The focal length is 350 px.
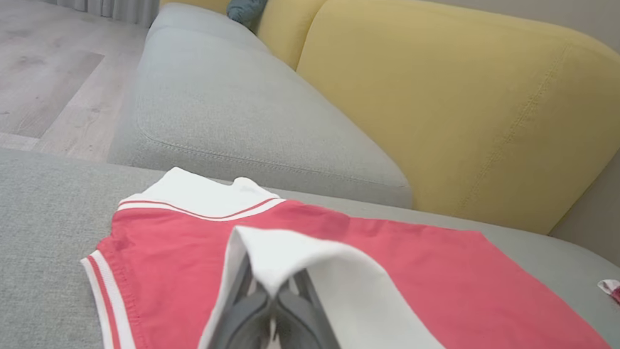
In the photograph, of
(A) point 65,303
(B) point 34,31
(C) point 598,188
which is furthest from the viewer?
(B) point 34,31

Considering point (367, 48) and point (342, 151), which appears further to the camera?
point (367, 48)

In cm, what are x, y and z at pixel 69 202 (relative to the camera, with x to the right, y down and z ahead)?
(-19.0, 2.0, 25.3)

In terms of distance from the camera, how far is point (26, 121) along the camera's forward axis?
105.0 cm

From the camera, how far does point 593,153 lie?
0.702 meters

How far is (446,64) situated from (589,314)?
22.01 inches

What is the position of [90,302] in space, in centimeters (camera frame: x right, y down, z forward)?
(-12.6, 7.3, 17.8)

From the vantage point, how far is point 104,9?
10.182 ft

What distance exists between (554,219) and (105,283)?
2.850 ft

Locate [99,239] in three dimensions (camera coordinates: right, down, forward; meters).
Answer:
(-0.148, 0.044, 0.225)

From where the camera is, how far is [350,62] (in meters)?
1.161

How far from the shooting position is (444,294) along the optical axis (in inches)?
11.83

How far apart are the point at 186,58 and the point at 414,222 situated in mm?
731

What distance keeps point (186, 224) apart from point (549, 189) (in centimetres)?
72.5

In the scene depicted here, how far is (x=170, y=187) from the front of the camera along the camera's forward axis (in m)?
0.322

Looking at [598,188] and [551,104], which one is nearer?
[551,104]

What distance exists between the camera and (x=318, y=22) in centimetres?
147.3

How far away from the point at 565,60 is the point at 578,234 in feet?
1.252

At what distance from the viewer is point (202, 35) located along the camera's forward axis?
1320mm

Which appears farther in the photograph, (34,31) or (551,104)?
(34,31)

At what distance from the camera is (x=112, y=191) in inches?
11.30

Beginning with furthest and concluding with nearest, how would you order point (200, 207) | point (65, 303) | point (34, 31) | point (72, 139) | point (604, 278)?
point (34, 31)
point (72, 139)
point (604, 278)
point (200, 207)
point (65, 303)

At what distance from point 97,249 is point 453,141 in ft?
2.191
